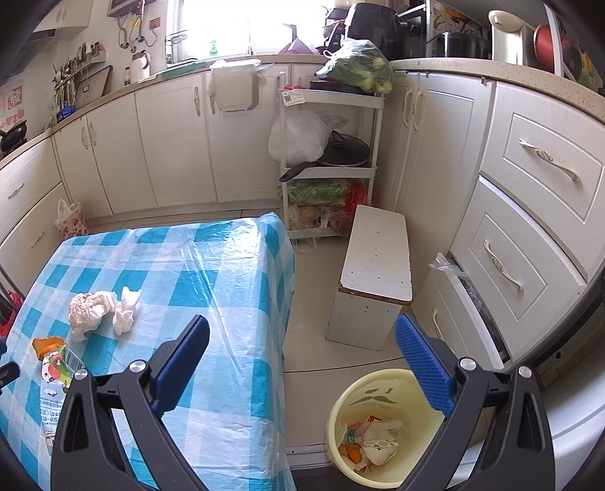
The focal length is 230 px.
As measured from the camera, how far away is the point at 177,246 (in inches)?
12.18

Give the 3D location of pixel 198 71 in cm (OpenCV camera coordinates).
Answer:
(-43.7, -76.3, 67.7)

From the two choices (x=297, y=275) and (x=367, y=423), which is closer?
(x=367, y=423)

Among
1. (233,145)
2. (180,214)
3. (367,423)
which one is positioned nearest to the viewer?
(367,423)

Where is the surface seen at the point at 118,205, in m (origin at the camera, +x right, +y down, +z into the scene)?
(-1.091, -0.283, 1.042)

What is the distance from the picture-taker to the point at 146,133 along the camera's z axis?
81.5cm

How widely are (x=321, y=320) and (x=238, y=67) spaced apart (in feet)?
3.04

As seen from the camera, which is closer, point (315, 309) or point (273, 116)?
point (315, 309)

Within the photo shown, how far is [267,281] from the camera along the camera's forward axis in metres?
0.28

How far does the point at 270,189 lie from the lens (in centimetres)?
108.0

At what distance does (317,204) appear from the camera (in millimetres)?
916

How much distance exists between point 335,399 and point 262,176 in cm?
94.6

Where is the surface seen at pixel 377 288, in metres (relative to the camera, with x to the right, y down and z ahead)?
(0.164, 0.076, 0.483)

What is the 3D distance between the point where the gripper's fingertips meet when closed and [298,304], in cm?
65.0

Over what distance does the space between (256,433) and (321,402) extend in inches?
18.19

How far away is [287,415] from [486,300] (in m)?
0.55

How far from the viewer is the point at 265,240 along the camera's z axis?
0.33 meters

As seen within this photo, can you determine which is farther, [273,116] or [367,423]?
[273,116]

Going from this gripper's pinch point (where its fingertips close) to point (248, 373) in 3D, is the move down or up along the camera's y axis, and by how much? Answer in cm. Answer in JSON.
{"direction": "down", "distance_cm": 7.0}

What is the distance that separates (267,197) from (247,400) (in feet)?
3.42

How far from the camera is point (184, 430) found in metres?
0.13

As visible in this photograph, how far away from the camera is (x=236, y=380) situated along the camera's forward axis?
0.17 metres

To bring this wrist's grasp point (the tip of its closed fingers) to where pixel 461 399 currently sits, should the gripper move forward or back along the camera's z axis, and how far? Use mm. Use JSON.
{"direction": "back", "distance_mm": 83}

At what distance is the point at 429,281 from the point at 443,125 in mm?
419

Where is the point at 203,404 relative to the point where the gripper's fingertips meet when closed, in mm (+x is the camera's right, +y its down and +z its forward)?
(-86, 93, 26)

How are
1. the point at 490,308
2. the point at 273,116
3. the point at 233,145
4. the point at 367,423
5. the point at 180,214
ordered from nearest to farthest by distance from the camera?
the point at 490,308
the point at 367,423
the point at 273,116
the point at 233,145
the point at 180,214

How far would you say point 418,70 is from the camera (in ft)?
1.56
